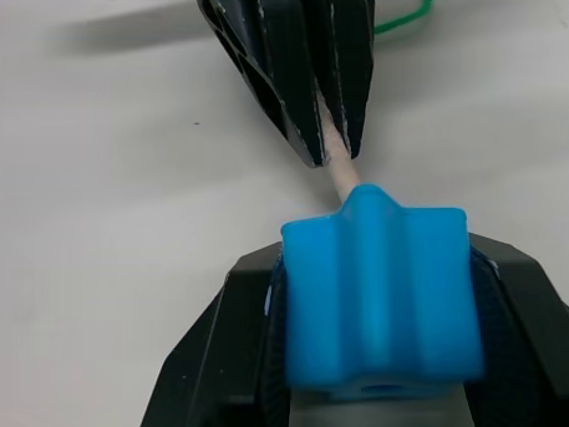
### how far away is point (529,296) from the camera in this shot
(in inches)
Approx. 2.6in.

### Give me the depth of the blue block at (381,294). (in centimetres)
Approx. 7.1cm.

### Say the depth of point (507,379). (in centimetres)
Approx. 6.5cm.

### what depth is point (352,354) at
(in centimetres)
Approx. 7.1cm.

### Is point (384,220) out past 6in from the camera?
No.

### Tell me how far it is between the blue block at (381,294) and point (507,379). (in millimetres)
Approx. 21mm.

